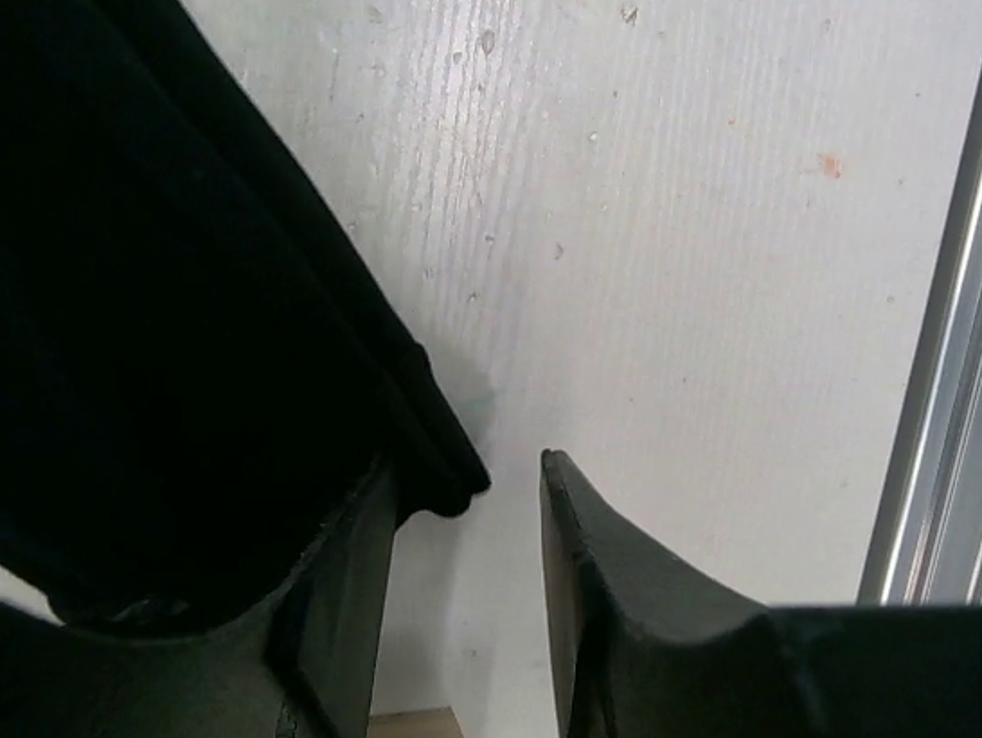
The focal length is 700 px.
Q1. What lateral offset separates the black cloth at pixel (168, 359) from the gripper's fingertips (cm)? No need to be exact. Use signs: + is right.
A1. -6

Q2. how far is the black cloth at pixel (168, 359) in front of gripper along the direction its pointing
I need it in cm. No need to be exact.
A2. 1

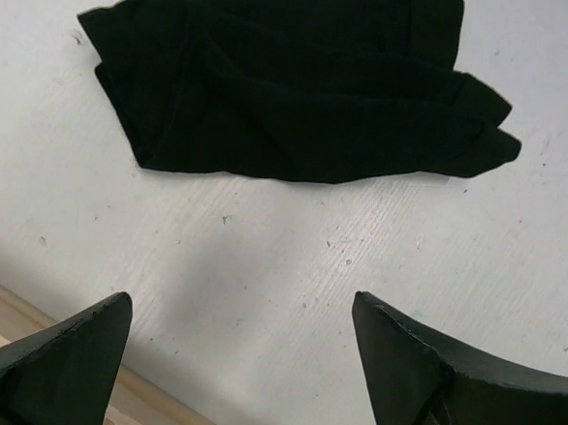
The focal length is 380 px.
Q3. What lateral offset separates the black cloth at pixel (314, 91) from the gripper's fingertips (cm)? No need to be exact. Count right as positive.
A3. 4

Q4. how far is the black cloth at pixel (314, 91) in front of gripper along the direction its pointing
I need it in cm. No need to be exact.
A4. 14

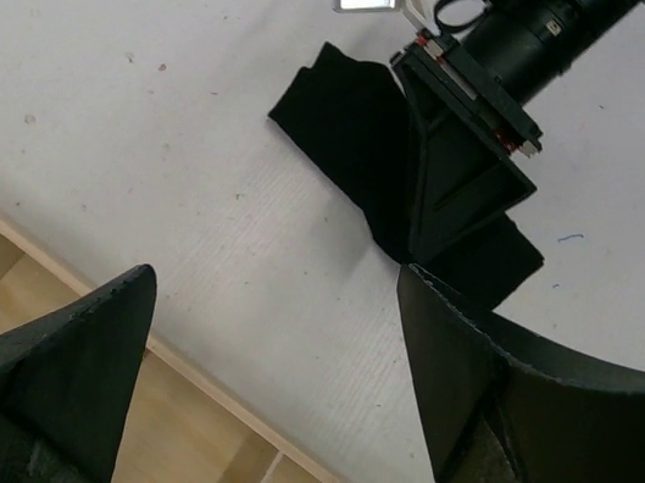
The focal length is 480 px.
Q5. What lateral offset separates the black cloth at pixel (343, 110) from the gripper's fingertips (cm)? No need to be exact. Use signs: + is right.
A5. 4

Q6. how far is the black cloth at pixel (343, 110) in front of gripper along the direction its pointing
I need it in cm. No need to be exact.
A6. 23

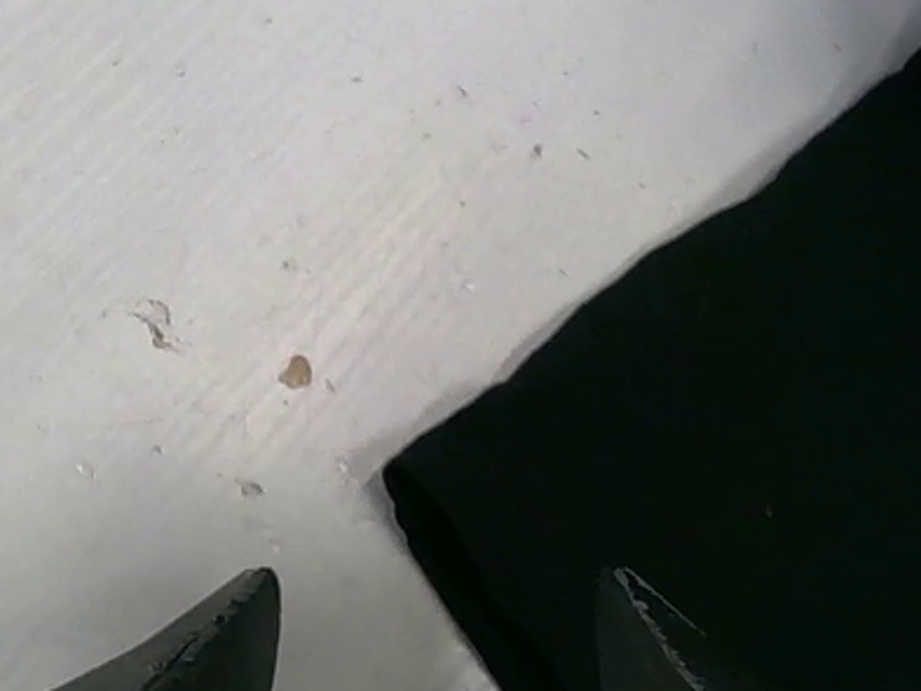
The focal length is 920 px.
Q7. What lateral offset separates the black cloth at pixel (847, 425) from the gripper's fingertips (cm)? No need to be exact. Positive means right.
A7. 9

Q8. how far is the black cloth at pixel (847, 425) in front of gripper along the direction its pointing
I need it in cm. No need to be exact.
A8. 6

